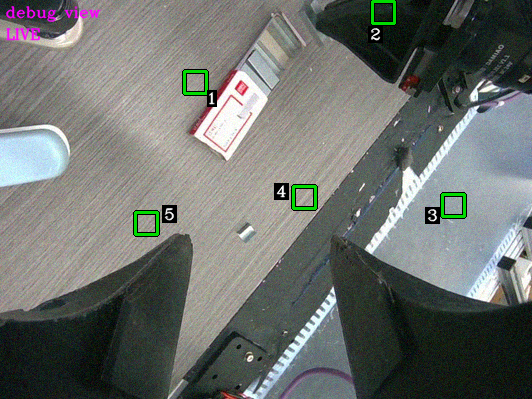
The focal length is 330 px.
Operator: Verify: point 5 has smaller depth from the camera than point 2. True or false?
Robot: false
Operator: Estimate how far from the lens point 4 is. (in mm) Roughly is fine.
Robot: roughly 365 millimeters
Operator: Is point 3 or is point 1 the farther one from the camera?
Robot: point 3
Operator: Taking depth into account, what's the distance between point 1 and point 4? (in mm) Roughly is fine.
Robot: roughly 169 millimeters
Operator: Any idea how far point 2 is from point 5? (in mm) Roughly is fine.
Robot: roughly 236 millimeters
